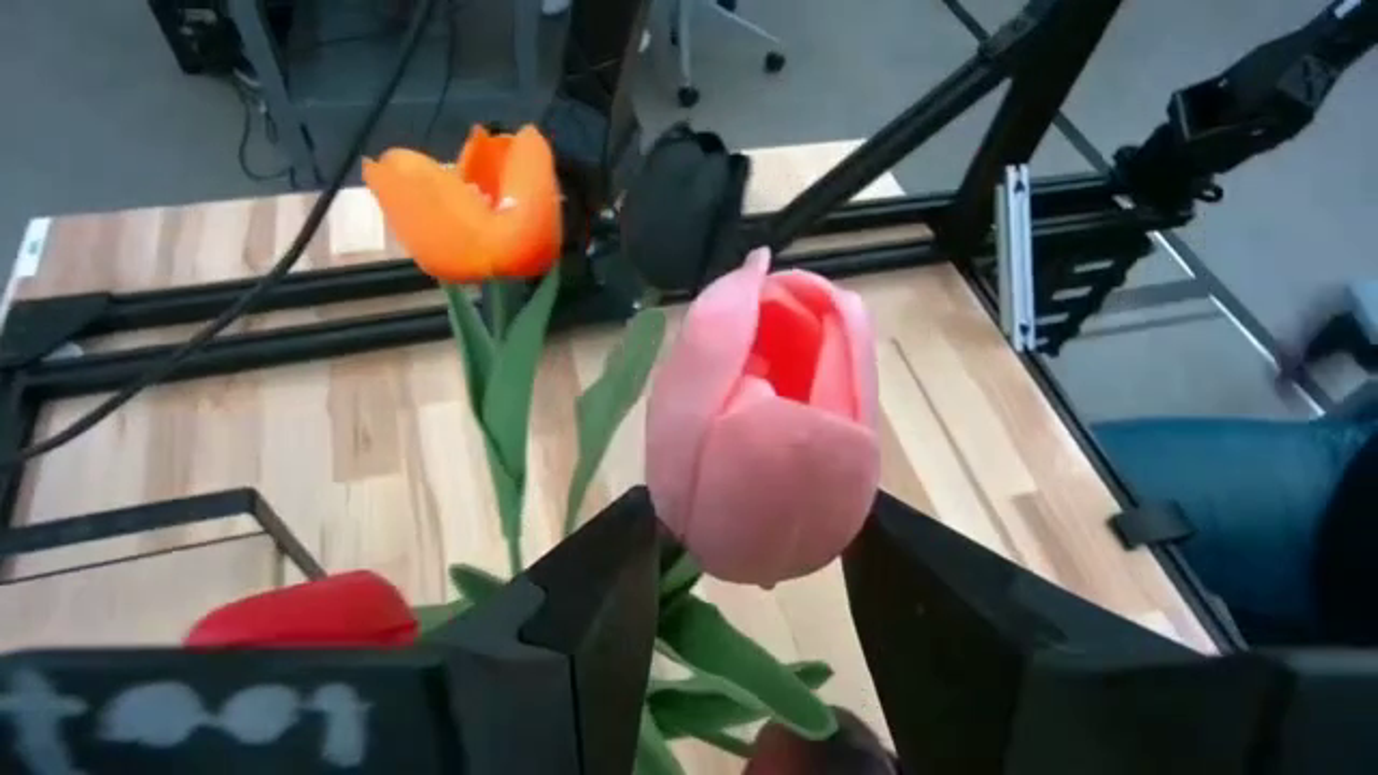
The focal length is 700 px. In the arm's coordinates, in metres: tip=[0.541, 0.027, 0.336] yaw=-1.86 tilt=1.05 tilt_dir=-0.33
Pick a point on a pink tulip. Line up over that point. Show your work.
Pink tulip: pixel (765, 420)
Spot straight below the gripper: (757, 515)
Gap right in the image ≈ -0.003 m
Gap up in the image ≈ -0.003 m
Image right, in the arm's axes = (cos(yaw), sin(yaw)) = (cos(-1.86), sin(-1.86)) = (-0.285, -0.958)
Image up, in the arm's axes = (-sin(yaw), cos(yaw)) = (0.958, -0.285)
Move = gap right × image right + gap up × image up = -0.003 × (-0.285, -0.958) + (-0.003) × (0.958, -0.285) = (-0.002, 0.004) m
Goal = tip + move = (0.541, 0.027) + (-0.002, 0.004) = (0.539, 0.031) m
Length of the move = √((-0.002)² + 0.004²) = 0.004 m
Lined up before the move (within 0.02 m)? 0.004 < 0.02, so yes
